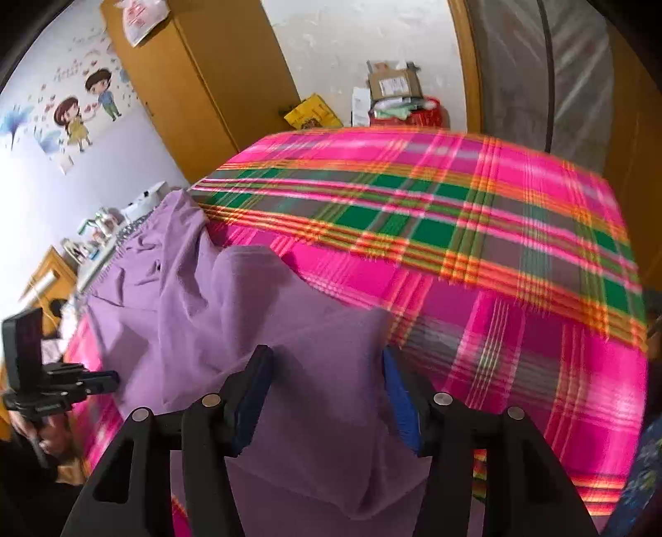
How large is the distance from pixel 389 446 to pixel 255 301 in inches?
5.22

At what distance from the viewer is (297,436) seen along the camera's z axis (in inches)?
4.75

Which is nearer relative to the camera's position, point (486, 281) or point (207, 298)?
point (486, 281)

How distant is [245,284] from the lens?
0.599 feet

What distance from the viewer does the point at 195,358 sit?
185 millimetres

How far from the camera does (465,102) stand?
799mm

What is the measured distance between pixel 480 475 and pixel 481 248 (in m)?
0.17

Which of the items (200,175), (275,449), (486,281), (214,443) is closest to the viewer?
(214,443)

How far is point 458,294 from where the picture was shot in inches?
6.69

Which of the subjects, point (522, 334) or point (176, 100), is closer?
point (522, 334)

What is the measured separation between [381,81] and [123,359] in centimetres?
125.2

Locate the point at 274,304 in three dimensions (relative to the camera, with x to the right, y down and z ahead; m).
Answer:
(-0.042, 0.016, 0.185)

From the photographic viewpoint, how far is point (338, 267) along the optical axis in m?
0.22

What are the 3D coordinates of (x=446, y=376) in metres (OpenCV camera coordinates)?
(0.071, 0.057, 0.138)

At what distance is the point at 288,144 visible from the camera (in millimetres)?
476

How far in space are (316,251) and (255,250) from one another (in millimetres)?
61

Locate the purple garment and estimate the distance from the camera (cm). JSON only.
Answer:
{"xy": [232, 330], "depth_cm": 16.7}

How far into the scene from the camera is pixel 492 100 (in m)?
0.86
